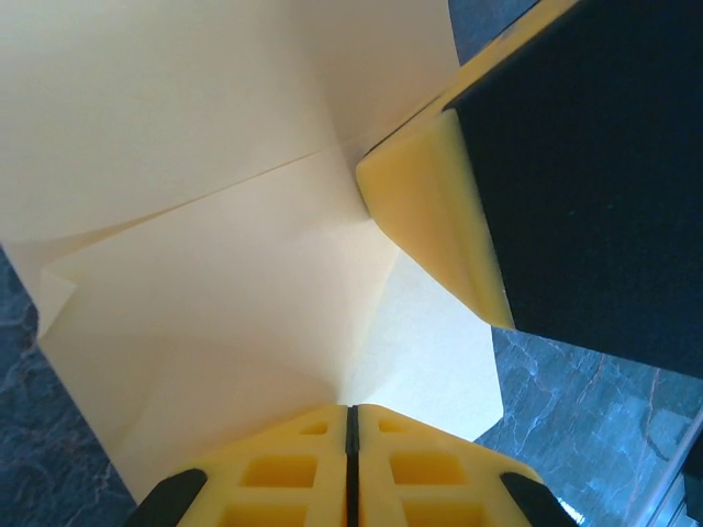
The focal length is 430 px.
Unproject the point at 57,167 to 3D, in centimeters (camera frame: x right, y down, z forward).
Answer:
(-4.2, -1.4, 6.2)

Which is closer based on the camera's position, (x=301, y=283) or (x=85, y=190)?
(x=85, y=190)

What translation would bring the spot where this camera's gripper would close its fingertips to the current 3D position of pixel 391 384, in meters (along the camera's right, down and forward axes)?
(0.010, -0.005, 0.013)

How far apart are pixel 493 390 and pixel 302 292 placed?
0.253 ft

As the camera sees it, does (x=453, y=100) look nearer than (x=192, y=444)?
Yes

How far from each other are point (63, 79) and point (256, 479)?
66 mm

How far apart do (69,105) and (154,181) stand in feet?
0.049

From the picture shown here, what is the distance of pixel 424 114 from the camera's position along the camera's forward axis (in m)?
0.068

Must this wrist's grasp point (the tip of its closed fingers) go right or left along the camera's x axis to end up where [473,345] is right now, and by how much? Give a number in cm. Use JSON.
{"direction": "right", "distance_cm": 3.5}

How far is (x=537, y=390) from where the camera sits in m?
0.147

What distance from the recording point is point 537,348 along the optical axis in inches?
5.59

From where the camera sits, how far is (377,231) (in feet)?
0.316

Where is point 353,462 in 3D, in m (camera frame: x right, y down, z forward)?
(0.001, 0.033, 0.071)

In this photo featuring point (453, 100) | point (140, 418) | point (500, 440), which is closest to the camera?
point (453, 100)

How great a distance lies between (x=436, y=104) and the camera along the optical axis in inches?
2.64

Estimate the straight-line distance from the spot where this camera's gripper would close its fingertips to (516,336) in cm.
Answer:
6.7

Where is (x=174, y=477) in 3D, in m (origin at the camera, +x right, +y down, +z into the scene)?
(-0.025, 0.031, 0.062)

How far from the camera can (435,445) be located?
7.1 cm

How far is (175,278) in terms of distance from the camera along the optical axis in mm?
73

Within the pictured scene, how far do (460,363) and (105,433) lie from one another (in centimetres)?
8.8

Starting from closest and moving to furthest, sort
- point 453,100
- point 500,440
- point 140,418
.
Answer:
point 453,100
point 140,418
point 500,440

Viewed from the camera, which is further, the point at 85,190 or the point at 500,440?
the point at 500,440

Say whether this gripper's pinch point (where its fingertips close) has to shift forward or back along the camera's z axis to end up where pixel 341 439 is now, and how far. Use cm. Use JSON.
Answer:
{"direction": "back", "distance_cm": 2.0}

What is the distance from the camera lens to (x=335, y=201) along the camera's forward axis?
8.9cm

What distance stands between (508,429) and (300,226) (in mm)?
103

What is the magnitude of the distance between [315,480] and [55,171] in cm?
5.8

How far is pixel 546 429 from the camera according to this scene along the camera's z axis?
0.155 m
